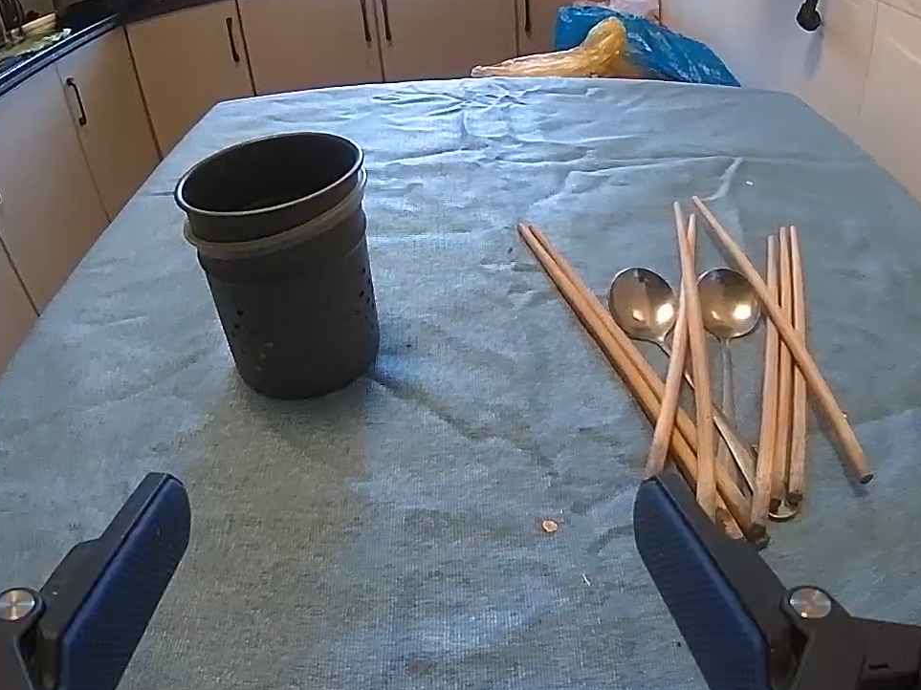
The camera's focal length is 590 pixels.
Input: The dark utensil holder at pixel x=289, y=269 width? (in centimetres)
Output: around 7.1 centimetres
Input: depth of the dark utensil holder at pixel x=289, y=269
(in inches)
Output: around 8.8 inches
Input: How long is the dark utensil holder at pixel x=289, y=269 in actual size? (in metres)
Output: around 0.125 metres
